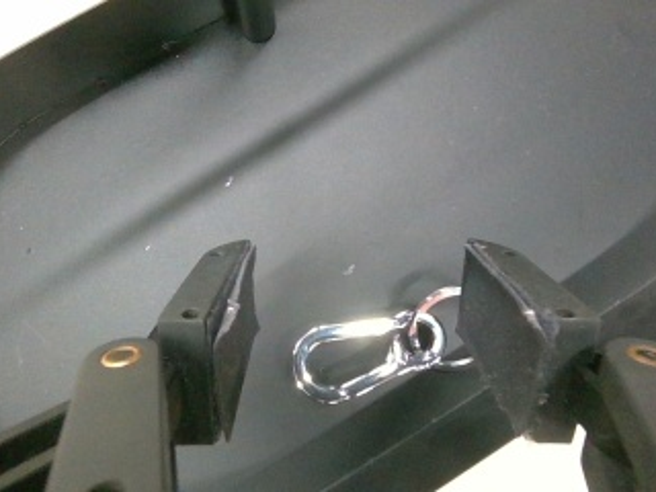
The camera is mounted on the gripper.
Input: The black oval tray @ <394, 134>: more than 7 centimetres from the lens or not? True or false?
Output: true
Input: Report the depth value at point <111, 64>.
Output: 13.7 centimetres
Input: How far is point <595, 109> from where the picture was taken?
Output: 15.5 centimetres
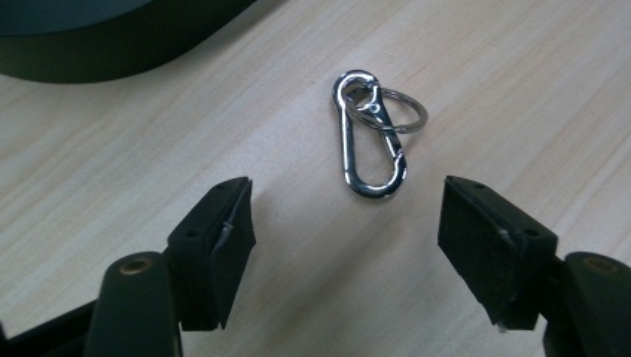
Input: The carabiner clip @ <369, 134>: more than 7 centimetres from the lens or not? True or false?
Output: true
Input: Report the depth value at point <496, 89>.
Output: 13.3 centimetres
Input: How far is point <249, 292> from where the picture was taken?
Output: 11.3 centimetres
